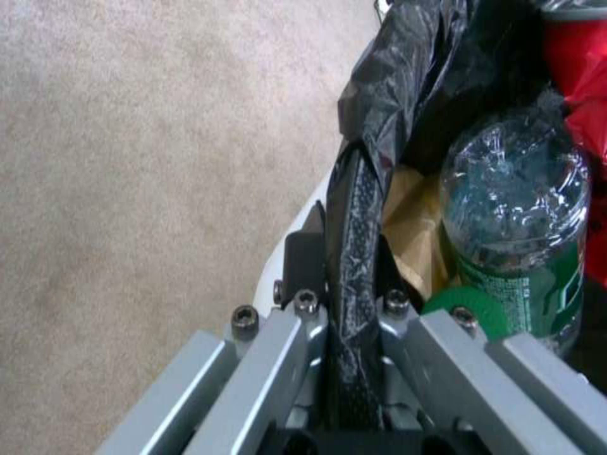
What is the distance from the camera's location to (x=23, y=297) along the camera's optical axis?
16.32 inches

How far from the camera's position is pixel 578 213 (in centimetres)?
12.9

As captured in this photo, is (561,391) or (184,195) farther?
(184,195)

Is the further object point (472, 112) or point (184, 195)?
point (184, 195)

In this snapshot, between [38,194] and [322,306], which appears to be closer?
[322,306]

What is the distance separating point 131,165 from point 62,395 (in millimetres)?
289

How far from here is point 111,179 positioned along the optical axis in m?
0.523

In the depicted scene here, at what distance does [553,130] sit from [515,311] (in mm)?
63

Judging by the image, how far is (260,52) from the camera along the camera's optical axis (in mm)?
842

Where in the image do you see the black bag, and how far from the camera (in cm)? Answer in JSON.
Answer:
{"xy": [354, 208], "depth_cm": 9.2}

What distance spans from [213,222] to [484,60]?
524mm

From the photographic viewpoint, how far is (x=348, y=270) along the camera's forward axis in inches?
3.57

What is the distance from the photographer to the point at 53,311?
42.4 cm

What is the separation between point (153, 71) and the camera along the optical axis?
25.22 inches

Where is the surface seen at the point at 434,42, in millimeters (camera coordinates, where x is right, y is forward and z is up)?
(48, 112, 51)

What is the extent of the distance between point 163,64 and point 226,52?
171mm

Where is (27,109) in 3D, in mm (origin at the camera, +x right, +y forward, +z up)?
(-447, 493, 144)

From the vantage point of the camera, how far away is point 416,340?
0.082 m
